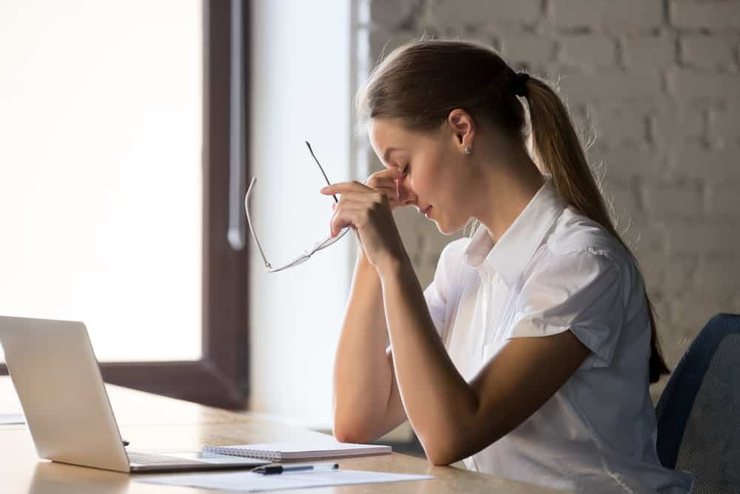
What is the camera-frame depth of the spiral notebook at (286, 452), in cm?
252.1
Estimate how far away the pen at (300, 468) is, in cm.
239.0
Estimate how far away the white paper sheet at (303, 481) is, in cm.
232.2
